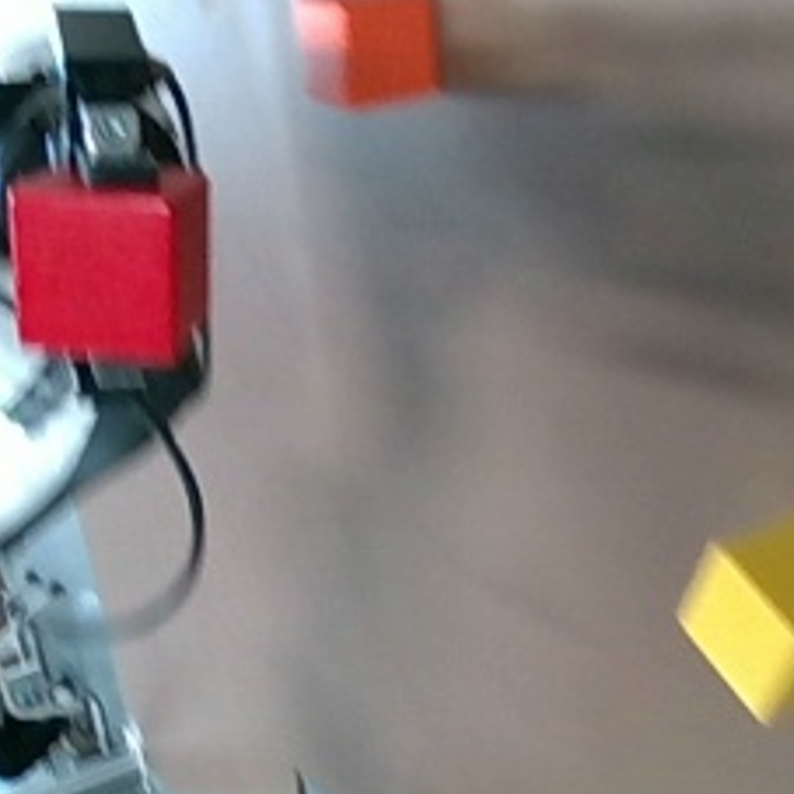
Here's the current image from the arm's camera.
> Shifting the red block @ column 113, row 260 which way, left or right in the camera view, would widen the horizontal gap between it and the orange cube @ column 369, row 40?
left
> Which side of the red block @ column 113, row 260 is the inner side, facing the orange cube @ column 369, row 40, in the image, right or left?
right
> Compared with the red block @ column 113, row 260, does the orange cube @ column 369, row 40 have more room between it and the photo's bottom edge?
yes
